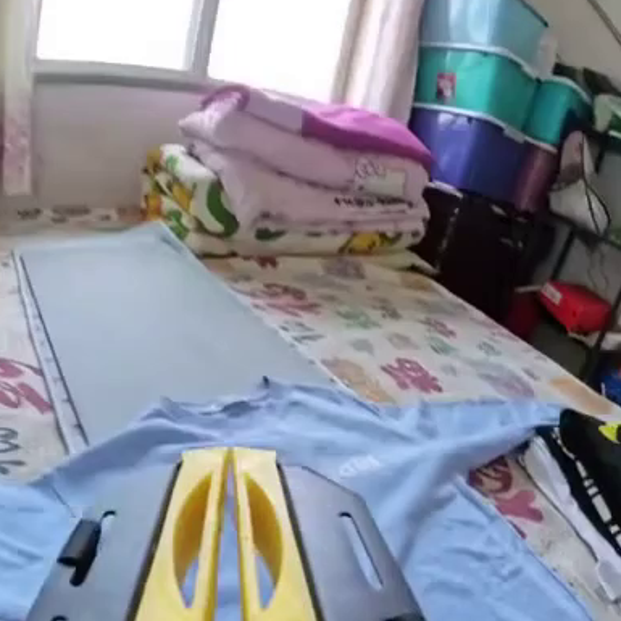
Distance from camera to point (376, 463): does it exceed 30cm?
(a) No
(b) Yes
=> b
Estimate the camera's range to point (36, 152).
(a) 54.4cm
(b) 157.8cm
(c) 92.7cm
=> b
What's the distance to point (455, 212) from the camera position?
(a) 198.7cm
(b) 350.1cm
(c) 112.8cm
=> a
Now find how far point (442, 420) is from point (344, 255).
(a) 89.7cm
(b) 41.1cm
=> a
